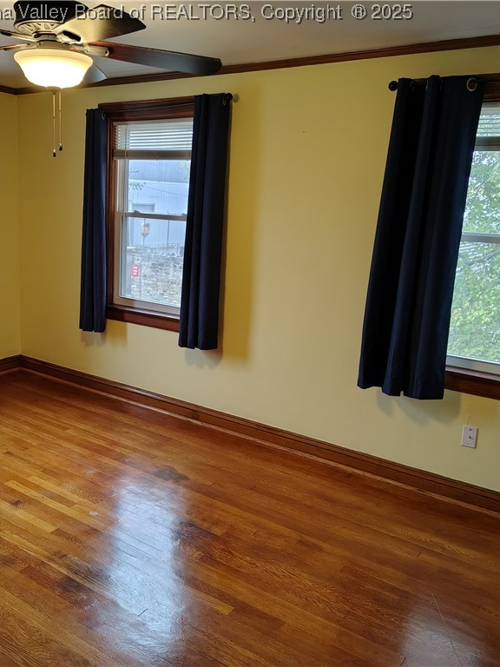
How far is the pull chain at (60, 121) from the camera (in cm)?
233.2
